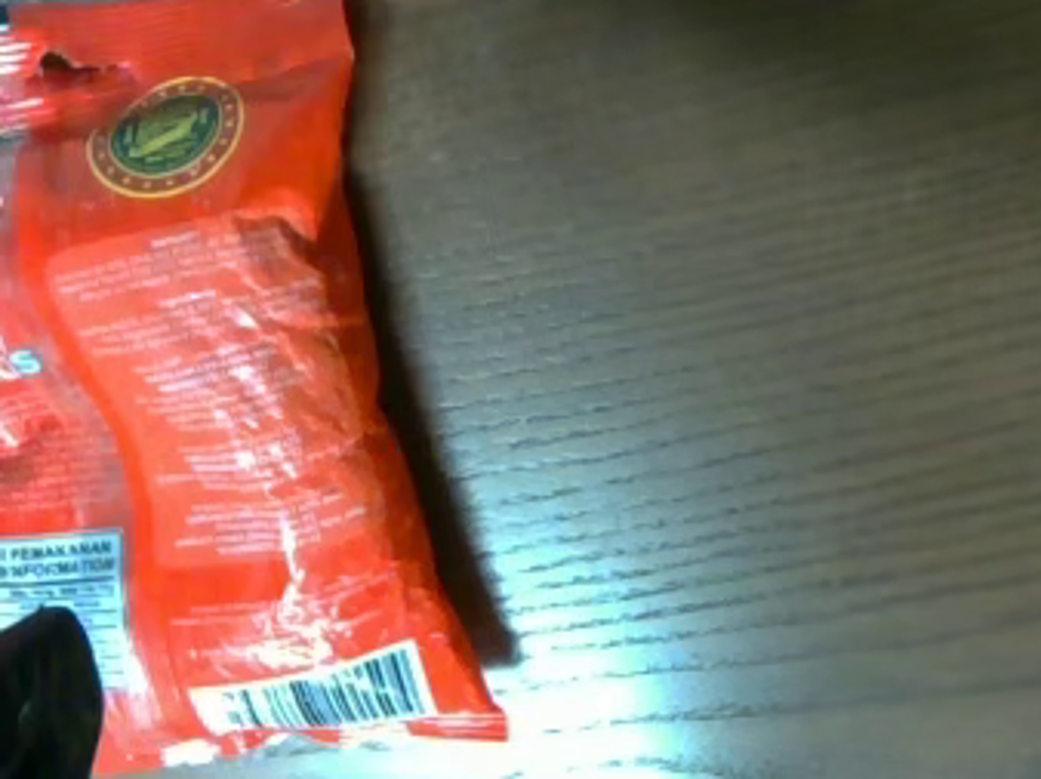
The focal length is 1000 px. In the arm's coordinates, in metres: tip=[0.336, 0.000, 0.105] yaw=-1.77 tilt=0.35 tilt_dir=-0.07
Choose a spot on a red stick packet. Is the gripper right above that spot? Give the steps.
Red stick packet: pixel (63, 152)
Spot straight below the gripper: (603, 430)
Error right in the image ≈ -0.099 m
Error up in the image ≈ 0.056 m
Image right, in the arm's axes = (cos(yaw), sin(yaw)) = (cos(-1.77), sin(-1.77)) = (-0.198, -0.980)
Image up, in the arm's axes = (-sin(yaw), cos(yaw)) = (0.980, -0.198)
Move = error right · image right + error up · image up = -0.099 · (-0.198, -0.980) + 0.056 · (0.980, -0.198) = (0.074, 0.086) m
Target = tip + move = (0.336, 0.000) + (0.074, 0.086) = (0.410, 0.086) m
Length of the move = √(0.074² + 0.086²) = 0.113 m
Lined up (within 0.02 m)? 0.113 ≥ 0.02, so no
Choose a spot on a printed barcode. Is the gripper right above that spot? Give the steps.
Printed barcode: pixel (361, 691)
Spot straight below the gripper: (603, 430)
Error right in the image ≈ -0.046 m
Error up in the image ≈ -0.047 m
Image right, in the arm's axes = (cos(yaw), sin(yaw)) = (cos(-1.77), sin(-1.77)) = (-0.198, -0.980)
Image up, in the arm's axes = (-sin(yaw), cos(yaw)) = (0.980, -0.198)
Move = error right · image right + error up · image up = -0.046 · (-0.198, -0.980) + (-0.047) · (0.980, -0.198) = (-0.037, 0.054) m
Target = tip + move = (0.336, 0.000) + (-0.037, 0.054) = (0.299, 0.054) m
Length of the move = √((-0.037)² + 0.054²) = 0.065 m
Lined up (within 0.02 m)? 0.065 ≥ 0.02, so no
